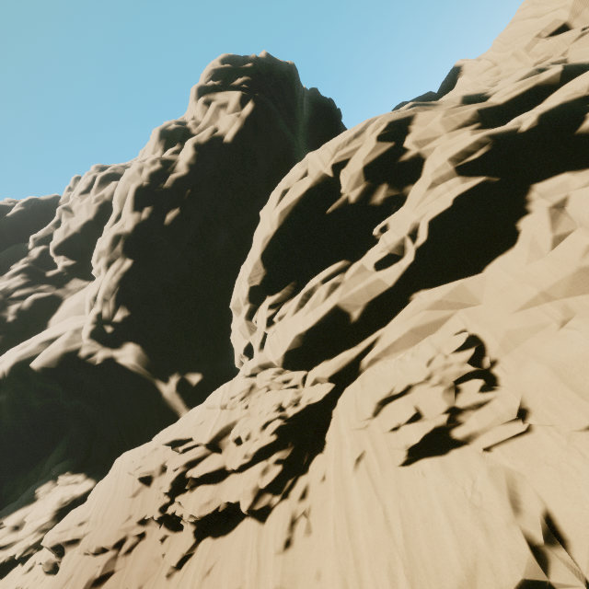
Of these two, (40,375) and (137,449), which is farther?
(40,375)

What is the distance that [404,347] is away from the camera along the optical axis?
11.7 m

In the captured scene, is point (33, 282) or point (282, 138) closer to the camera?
point (282, 138)

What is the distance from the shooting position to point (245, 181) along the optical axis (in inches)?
1222

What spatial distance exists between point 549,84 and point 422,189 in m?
7.05

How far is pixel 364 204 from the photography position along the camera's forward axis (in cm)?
1475

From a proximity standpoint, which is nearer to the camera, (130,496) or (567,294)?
(567,294)

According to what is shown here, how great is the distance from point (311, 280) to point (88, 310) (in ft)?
93.3

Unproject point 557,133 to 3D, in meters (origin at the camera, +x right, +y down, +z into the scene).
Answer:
(9.88, -6.04, 11.07)

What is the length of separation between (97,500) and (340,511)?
1724 centimetres

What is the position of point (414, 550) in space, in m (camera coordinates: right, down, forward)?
(2.65, 5.66, 6.51)

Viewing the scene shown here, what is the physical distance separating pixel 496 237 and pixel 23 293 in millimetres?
55767

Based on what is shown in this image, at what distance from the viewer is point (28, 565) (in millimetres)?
19234

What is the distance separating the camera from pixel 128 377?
88.4 feet

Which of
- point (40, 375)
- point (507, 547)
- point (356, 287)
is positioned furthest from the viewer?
point (40, 375)

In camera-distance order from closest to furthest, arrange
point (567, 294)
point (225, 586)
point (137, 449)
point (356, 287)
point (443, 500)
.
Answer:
1. point (443, 500)
2. point (225, 586)
3. point (567, 294)
4. point (356, 287)
5. point (137, 449)

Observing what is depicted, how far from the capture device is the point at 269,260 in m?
16.2

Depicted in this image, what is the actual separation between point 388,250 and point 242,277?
29.0 feet

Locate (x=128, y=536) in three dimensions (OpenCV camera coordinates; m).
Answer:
(-8.10, 11.77, 14.35)

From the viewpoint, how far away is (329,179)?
15953mm

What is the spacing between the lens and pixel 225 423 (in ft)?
43.9

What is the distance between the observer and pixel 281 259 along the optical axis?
1603 cm

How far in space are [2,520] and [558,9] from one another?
2172 inches
